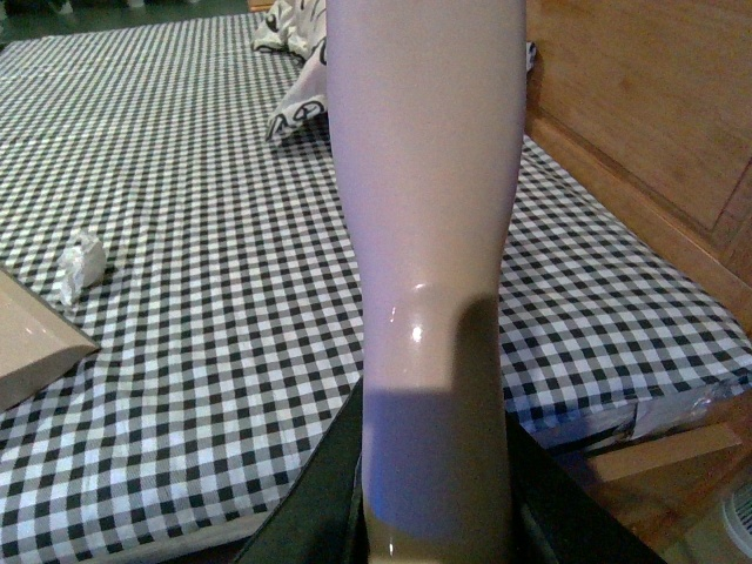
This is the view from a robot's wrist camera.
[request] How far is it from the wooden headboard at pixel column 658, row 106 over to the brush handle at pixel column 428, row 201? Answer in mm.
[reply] 567 mm
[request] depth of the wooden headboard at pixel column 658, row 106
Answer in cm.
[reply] 51.8 cm
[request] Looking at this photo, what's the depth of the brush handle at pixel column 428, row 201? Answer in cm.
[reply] 8.1 cm
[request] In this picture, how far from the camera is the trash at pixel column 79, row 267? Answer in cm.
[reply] 48.9 cm
